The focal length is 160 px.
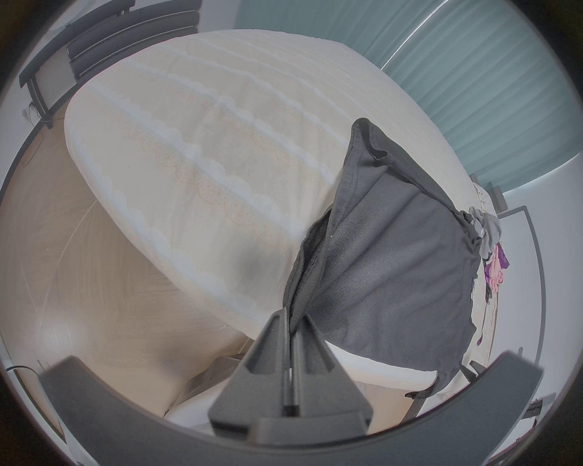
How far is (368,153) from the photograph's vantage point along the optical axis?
190 millimetres

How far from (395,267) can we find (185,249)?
0.207m

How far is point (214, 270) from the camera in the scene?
0.110 meters

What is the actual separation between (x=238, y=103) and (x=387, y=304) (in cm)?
29.1

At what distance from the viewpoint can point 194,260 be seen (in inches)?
4.20

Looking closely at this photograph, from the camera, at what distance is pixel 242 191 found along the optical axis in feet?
0.423

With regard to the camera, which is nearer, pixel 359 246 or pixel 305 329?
pixel 305 329

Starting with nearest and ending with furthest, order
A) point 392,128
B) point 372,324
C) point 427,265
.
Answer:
point 372,324 → point 427,265 → point 392,128

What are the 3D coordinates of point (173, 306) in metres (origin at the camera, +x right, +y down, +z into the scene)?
(-0.383, 0.237, 0.408)

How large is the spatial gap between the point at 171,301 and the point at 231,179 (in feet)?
1.689

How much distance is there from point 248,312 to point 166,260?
7.8 centimetres

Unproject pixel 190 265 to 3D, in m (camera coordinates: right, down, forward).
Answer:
(-0.076, 0.025, 0.106)

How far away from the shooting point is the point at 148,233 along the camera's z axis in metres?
0.100

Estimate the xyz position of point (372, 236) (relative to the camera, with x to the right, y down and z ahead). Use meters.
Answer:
(0.083, 0.003, 0.152)

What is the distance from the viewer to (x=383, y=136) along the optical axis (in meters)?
0.197

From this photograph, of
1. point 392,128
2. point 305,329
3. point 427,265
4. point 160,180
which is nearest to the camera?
point 305,329

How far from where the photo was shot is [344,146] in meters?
0.194

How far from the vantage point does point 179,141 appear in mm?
116

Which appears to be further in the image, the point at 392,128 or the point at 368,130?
the point at 392,128

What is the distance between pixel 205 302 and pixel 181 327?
1.565ft

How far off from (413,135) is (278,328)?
56.6 cm

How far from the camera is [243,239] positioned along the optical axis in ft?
0.396
